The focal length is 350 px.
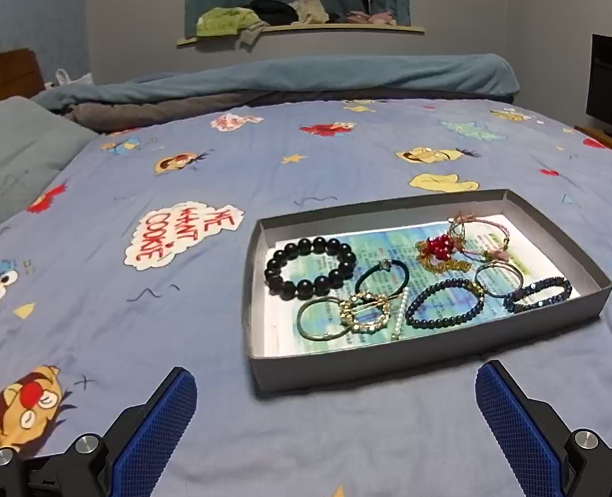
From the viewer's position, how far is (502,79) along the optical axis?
41.27 inches

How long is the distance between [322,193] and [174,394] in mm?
400

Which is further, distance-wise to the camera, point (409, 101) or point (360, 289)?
point (409, 101)

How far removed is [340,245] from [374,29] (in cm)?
222.5

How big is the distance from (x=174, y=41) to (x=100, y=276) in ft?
7.068

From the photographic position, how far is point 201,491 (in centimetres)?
15.6

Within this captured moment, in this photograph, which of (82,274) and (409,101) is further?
(409,101)

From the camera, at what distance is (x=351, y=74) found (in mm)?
1098

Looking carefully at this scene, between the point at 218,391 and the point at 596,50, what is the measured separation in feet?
6.402

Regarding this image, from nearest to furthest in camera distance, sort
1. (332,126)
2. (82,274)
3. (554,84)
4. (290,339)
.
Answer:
1. (290,339)
2. (82,274)
3. (332,126)
4. (554,84)

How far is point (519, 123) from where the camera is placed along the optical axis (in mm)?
779

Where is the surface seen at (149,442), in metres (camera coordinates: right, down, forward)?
(-0.042, 0.049, 0.074)

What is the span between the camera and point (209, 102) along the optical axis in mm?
1059

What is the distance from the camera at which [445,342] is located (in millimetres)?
206

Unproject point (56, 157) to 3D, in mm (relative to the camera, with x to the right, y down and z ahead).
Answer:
(-701, -263, 772)

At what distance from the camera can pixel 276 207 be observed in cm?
45.1

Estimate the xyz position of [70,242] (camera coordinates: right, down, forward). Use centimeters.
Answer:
(-34.2, -1.4, 42.3)

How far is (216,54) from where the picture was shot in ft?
6.476

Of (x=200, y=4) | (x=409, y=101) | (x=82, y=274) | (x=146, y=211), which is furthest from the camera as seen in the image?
(x=200, y=4)

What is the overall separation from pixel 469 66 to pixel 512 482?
132.0 cm

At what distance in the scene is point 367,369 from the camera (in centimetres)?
21.3

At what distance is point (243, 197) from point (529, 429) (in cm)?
46.4
